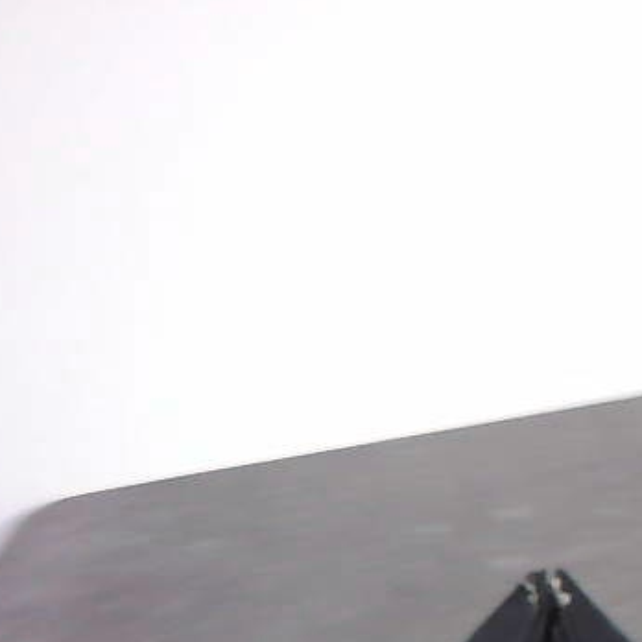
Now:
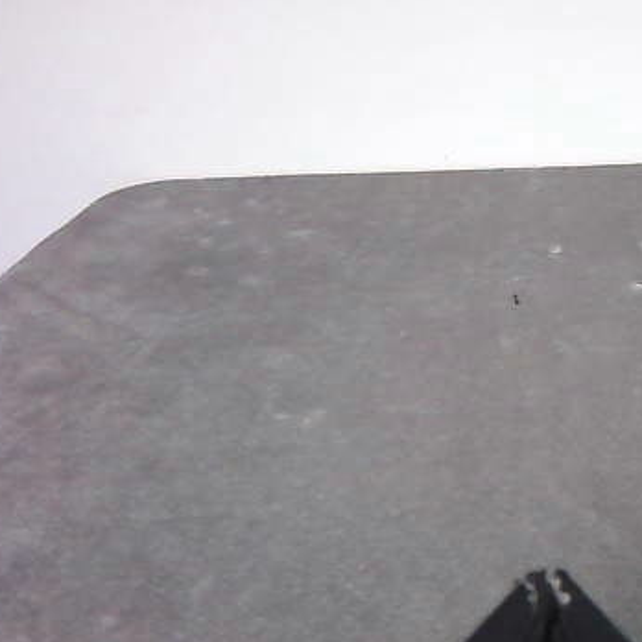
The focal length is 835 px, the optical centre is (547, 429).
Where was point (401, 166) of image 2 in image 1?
[279, 449]
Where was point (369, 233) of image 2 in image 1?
[259, 530]
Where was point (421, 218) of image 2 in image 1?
[304, 504]
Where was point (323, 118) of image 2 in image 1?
[203, 422]
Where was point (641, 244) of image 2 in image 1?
[498, 506]
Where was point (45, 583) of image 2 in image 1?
out of view
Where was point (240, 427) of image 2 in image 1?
out of view
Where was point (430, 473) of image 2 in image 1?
out of view
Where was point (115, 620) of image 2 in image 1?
out of view
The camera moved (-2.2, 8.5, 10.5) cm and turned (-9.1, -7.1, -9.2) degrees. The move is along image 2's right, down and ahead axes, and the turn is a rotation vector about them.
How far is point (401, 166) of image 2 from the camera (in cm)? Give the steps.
Match in image 1: (279, 449)
Lens distortion: small
Without the rotation = (279, 449) rotated by (9.1, 7.1, 9.2) degrees = (397, 283)
Parallax in y = 283 − 166 = 117 px
Pixels from centre = 283 − 429 = -146 px
Depth = (focal length × move down − pixels from centre × move ahead) ÷ parallax = (835 × 8.5 − (-146) × 10.5) ÷ 117 = (7097.5 − (-1533)) ÷ 117 = 8630.5 ÷ 117 = 73.8 cm
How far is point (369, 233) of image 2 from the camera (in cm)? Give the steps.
Match in image 1: (259, 530)
Lens distortion: small
Without the rotation = (259, 530) rotated by (9.1, 7.1, 9.2) degrees = (369, 359)
Parallax in y = 359 − 233 = 126 px
Pixels from centre = 359 − 429 = -70 px
Depth = (focal length × move down − pixels from centre × move ahead) ÷ parallax = (835 × 8.5 − (-70) × 10.5) ÷ 126 = (7097.5 − (-735)) ÷ 126 = 7832.5 ÷ 126 = 62.2 cm
